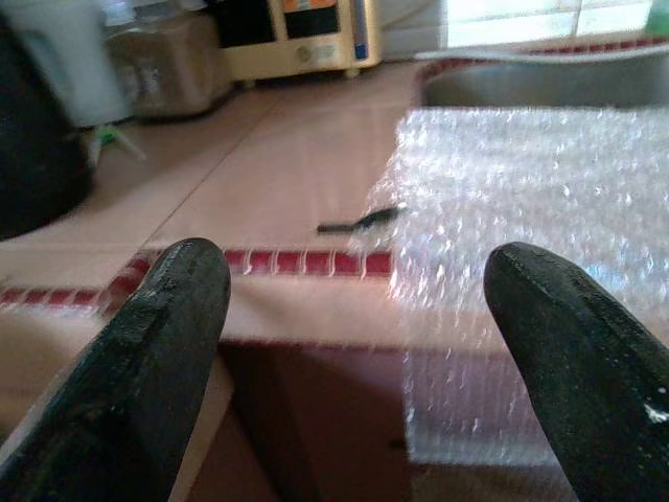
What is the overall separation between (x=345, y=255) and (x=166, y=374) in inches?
8.11

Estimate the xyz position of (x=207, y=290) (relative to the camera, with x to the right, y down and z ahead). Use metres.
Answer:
(-0.026, 0.008, 0.086)

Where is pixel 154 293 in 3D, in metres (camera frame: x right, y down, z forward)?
(-0.033, 0.008, 0.075)

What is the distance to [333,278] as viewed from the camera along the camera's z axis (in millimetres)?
261

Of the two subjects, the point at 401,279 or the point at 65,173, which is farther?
the point at 65,173

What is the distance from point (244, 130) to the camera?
19.00 inches

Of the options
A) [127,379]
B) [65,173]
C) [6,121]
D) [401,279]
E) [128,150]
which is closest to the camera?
[127,379]

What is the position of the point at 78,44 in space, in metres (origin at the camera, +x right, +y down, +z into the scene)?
(-0.301, -0.241, 0.489)

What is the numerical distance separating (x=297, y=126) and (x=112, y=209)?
209 millimetres

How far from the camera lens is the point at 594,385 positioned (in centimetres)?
6.5

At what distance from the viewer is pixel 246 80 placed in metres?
0.582

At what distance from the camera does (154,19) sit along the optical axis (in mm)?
455

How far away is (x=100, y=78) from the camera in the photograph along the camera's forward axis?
51.5 centimetres

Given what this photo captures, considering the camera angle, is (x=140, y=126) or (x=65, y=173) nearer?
(x=65, y=173)

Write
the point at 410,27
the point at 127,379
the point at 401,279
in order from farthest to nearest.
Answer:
1. the point at 410,27
2. the point at 401,279
3. the point at 127,379

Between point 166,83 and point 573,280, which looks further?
point 166,83

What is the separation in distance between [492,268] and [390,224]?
169mm

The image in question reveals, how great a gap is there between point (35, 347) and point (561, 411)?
326mm

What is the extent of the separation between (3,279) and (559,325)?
0.368 meters

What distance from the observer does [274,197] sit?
34.8cm

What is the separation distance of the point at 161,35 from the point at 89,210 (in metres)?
0.216

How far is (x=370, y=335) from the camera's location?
0.270 meters

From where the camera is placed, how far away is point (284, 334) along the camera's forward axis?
0.291m
